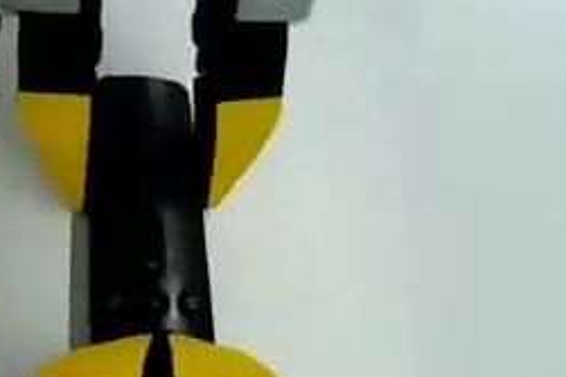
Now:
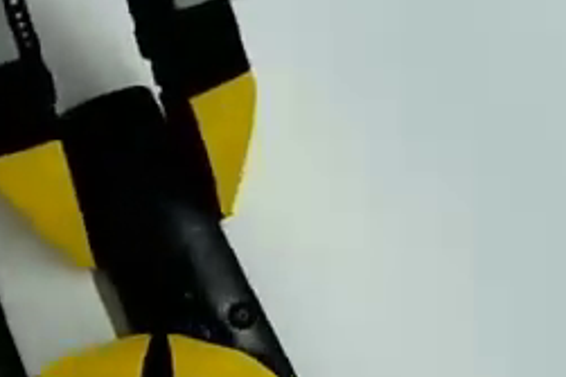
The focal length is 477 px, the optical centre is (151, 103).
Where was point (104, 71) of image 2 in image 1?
[143, 60]
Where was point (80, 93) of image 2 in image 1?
[118, 68]
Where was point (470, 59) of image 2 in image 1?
[485, 172]
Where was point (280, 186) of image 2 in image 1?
[268, 216]
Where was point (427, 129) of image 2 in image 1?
[424, 218]
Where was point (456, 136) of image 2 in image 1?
[450, 235]
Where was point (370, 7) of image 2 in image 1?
[406, 95]
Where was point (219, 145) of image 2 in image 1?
[228, 149]
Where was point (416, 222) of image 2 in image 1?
[386, 297]
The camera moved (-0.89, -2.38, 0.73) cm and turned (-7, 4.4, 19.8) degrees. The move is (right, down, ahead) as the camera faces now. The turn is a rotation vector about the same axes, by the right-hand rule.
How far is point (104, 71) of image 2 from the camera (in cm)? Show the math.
In image 1: (143, 60)
Lens distortion: small
With the camera's turn undone = (143, 60) rotated by (7, -4.4, -19.8) degrees = (82, 13)
Shift in y = 13 − 71 = -58 px
Pixels from centre = 13 − 103 = -90 px
Depth = (focal length × move down − pixels from centre × move ahead) / shift = (477 × (-2.38) − (-90) × 0.73) / (-58) = (-1135.26 − (-65.7)) / (-58) = -1069.56 / (-58) = 18.4 cm
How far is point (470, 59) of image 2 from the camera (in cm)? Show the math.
In image 1: (485, 172)
Lens distortion: too large to triangulate
Estimated depth ≈ 19.8 cm
